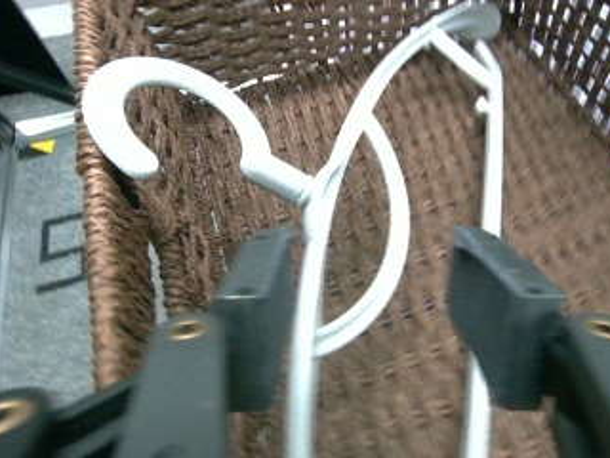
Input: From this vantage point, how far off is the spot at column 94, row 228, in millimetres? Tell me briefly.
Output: 118mm.
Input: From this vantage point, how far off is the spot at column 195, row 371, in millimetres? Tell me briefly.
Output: 60mm.
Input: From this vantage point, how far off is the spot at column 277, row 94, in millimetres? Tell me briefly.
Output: 290mm.
